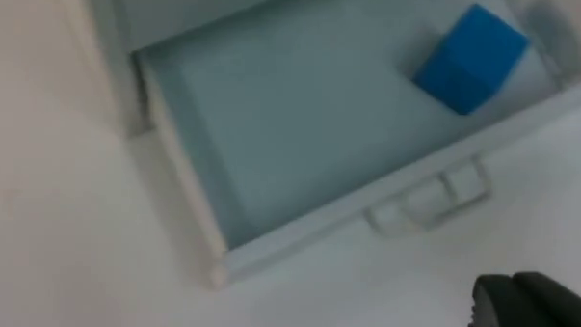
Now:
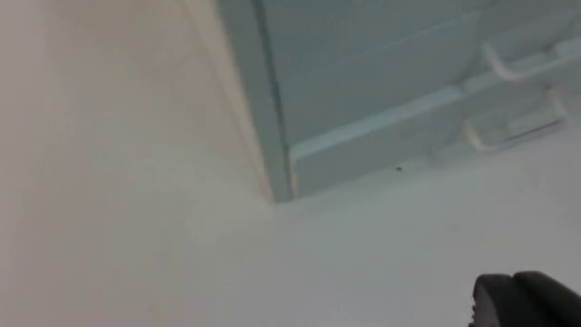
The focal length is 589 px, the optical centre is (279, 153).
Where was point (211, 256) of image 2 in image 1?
[62, 196]
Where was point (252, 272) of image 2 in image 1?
[110, 207]
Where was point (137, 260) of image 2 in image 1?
out of view
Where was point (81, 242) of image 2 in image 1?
out of view
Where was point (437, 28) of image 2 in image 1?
out of view
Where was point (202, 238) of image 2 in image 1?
[51, 180]
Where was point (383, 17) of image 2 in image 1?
out of view
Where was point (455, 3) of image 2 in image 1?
out of view
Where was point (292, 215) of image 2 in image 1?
[148, 147]
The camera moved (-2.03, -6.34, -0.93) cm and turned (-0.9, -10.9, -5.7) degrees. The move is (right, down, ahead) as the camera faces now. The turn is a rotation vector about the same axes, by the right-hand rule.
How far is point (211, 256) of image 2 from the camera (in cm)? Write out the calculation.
In image 1: (62, 196)
Lens distortion: small
Without the rotation = (62, 196) rotated by (0.9, 10.9, 5.7) degrees = (180, 170)
Parallax in y = 170 - 256 = -86 px
Pixels from centre = 170 - 153 = 17 px
Depth = (focal length * move down - pixels from centre * move ahead) / parallax = (589 * (-6.34) - 17 * (-0.93)) / (-86) = (-3734.26 - (-15.81)) / (-86) = -3718.45 / (-86) = 43.2 cm
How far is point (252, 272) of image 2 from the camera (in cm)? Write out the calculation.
In image 1: (110, 207)
Lens distortion: small
Without the rotation = (110, 207) rotated by (0.9, 10.9, 5.7) degrees = (222, 185)
Parallax in y = 185 - 272 = -87 px
Pixels from centre = 185 - 153 = 32 px
Depth = (focal length * move down - pixels from centre * move ahead) / parallax = (589 * (-6.34) - 32 * (-0.93)) / (-87) = (-3734.26 - (-29.76)) / (-87) = -3704.5 / (-87) = 42.6 cm
